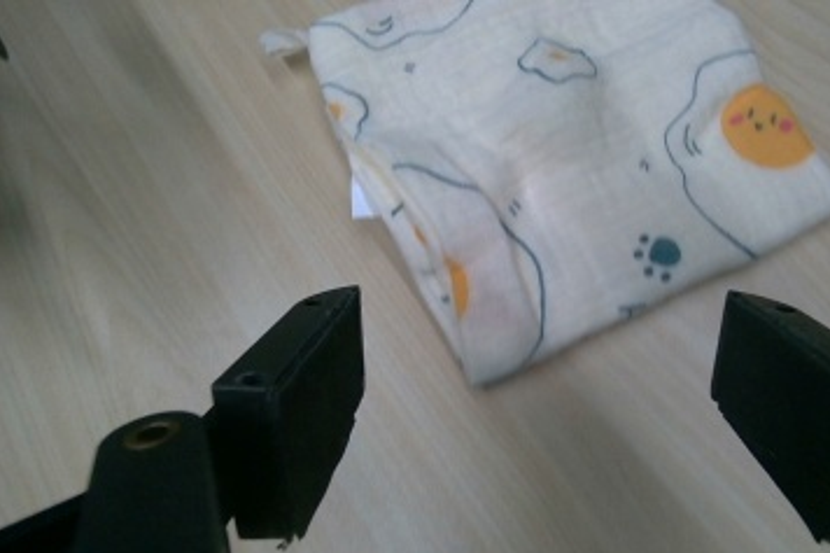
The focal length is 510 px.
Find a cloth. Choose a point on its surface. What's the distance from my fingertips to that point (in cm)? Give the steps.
Where the fingertips would meet: pixel (528, 309), depth ~ 11.2 cm
Cloth: pixel (586, 162), depth ~ 17.4 cm
Ahead = object depth - fingertip depth = 17.4 - 11.2 = 6.2 cm
Right of the fingertips ~ 2.5 cm
Down from the fingertips ~ -4.7 cm
Distance = sqrt(ahead**2 + right**2 + down**2) = sqrt(6.2**2 + 2.5**2 + (-4.7)**2) = 8.2 cm
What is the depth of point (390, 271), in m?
0.185
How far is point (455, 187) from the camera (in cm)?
16.6
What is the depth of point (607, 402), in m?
0.166
